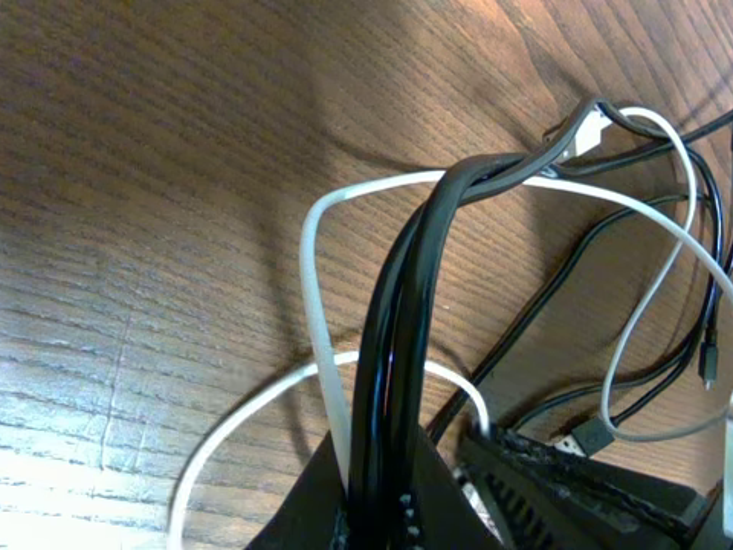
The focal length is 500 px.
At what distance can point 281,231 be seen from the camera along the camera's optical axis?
142 millimetres

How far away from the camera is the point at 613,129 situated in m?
0.21

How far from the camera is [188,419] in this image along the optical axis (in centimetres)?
14.2

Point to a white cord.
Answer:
(312, 291)

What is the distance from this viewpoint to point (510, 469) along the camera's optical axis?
0.18 m

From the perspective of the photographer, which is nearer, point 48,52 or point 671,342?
point 48,52

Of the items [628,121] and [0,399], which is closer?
[0,399]

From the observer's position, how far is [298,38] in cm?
13.2

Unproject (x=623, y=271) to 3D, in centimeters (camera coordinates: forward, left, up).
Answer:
(23.8, -12.5, 0.2)

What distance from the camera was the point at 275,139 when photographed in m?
0.14

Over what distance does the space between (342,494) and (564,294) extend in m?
0.17

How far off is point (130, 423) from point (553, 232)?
16.7 centimetres

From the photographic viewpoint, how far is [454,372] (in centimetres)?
19.1

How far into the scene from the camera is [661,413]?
11.55 inches

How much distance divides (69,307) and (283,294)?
2.14 inches

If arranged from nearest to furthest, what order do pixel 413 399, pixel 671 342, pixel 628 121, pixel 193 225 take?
pixel 413 399, pixel 193 225, pixel 628 121, pixel 671 342

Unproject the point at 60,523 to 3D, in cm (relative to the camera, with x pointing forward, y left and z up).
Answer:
(13.0, 8.0, -6.5)

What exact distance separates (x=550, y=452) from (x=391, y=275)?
13.7 cm
